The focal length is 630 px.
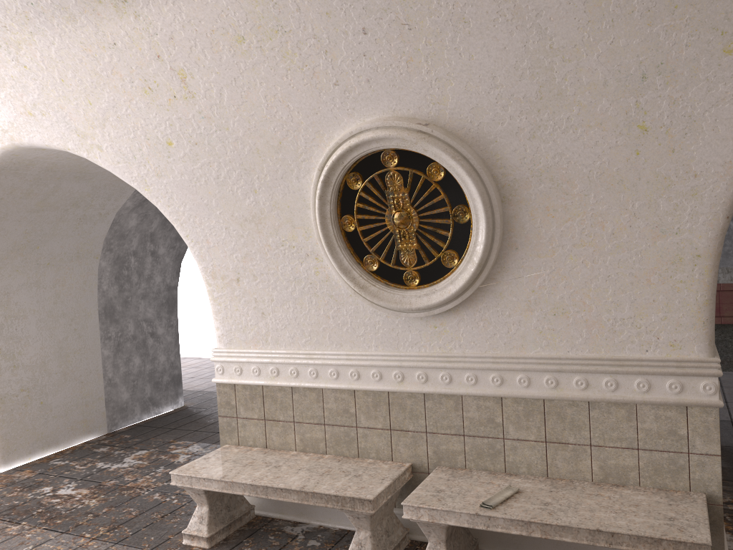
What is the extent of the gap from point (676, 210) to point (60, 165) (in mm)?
4907

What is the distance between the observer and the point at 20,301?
627 cm

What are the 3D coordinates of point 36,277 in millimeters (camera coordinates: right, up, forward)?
(-3325, -25, 6403)

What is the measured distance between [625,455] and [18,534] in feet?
13.7

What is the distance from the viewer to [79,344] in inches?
271

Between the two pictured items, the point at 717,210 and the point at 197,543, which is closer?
the point at 717,210

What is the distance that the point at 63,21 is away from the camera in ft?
12.5

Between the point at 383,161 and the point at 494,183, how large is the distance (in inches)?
26.2

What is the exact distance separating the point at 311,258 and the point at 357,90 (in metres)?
1.19

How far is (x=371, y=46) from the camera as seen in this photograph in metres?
3.38

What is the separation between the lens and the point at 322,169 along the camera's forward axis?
390 centimetres

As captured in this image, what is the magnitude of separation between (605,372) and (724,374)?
5711 mm

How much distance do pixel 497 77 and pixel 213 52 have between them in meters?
1.65

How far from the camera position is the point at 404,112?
3559 mm

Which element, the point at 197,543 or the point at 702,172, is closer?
the point at 702,172

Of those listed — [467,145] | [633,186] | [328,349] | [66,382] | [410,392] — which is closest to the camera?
[633,186]

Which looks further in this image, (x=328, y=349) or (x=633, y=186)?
(x=328, y=349)

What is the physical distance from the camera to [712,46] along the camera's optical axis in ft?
9.37

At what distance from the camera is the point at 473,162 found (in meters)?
3.50

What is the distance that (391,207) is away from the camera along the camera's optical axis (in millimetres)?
3858

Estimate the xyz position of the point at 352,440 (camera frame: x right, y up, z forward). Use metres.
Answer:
(-0.09, -1.12, 4.30)

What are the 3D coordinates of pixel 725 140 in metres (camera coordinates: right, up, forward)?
(1.72, 0.64, 3.04)

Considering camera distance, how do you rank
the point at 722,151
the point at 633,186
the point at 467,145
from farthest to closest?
the point at 467,145 > the point at 633,186 > the point at 722,151
